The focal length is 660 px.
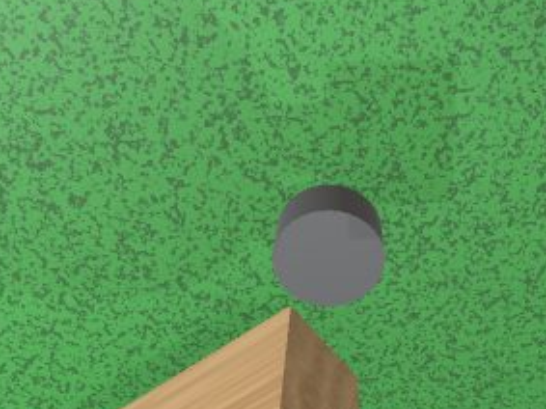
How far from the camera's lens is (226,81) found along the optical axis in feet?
0.599

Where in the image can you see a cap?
[328, 245]

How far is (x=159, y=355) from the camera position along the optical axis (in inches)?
9.01

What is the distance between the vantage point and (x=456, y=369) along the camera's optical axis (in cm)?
22.2

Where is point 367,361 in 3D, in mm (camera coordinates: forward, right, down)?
(223, 32, 53)

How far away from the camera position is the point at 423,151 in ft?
0.612

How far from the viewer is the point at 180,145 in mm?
193

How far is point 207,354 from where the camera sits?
227 millimetres

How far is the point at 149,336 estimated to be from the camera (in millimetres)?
225

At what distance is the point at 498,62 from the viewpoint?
0.173 m

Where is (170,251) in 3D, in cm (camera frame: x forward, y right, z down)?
(20.9, -3.0, 1.4)
